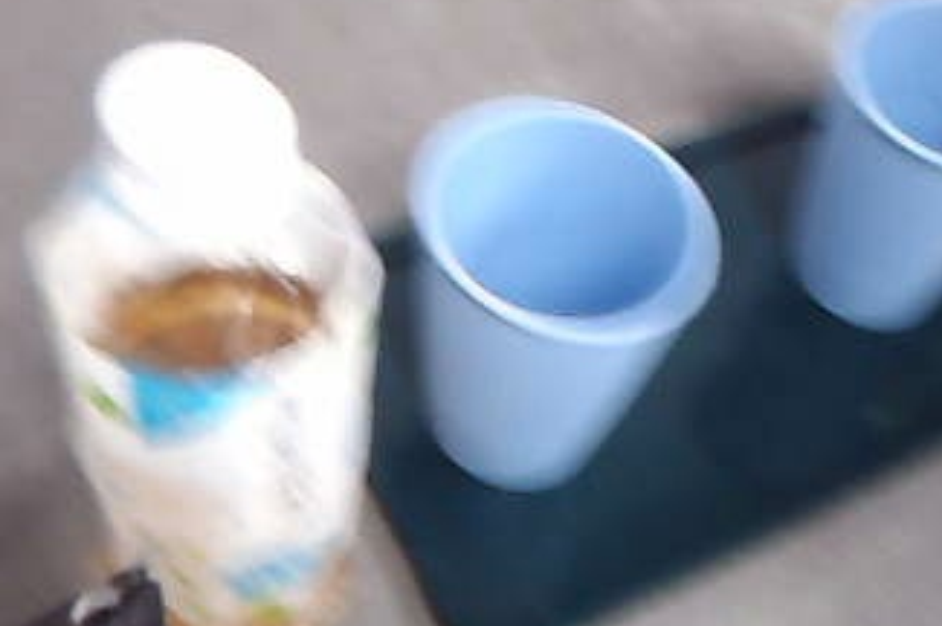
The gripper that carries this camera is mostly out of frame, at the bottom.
Question: If the end effector travels 10cm straight along where it's pointed, does it stop short of the bottle at pixel x=207, y=273?
Answer: Yes.

Question: Looking at the image, does the bottle at pixel x=207, y=273 sit to the right of the end effector?
Answer: No.

